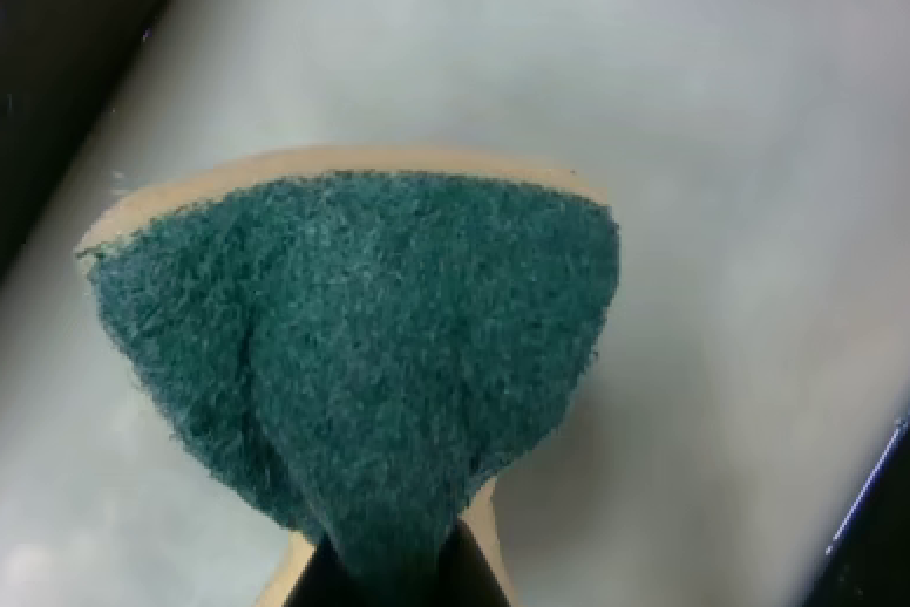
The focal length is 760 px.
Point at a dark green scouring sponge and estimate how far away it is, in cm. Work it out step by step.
Pixel: (350, 294)
Endpoints: (231, 485), (609, 216)
Span in the image = √((609 − 231)² + (485 − 216)²) = 464 px
True span ≈ 5.0 cm
Depth = focal length × true span ÷ span in the image = 760 × 5.0 ÷ 464 = 8.2 cm
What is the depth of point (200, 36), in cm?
14.3
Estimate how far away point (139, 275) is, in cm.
7.7
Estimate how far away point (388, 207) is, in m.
0.08
